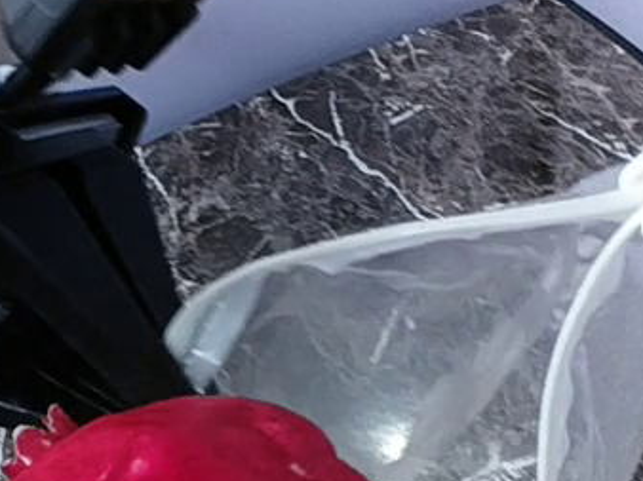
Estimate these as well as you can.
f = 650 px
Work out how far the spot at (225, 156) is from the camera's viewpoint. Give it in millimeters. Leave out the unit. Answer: 644
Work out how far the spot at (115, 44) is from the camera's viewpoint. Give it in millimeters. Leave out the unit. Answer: 116
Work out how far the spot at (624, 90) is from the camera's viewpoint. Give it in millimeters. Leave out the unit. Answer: 580
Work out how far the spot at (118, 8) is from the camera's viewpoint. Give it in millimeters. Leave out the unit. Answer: 107
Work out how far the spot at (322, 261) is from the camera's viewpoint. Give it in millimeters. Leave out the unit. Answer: 129
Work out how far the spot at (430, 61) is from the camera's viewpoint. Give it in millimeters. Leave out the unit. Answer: 672
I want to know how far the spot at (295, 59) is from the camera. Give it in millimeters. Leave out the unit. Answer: 742
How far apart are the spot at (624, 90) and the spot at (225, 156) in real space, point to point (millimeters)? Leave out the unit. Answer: 400
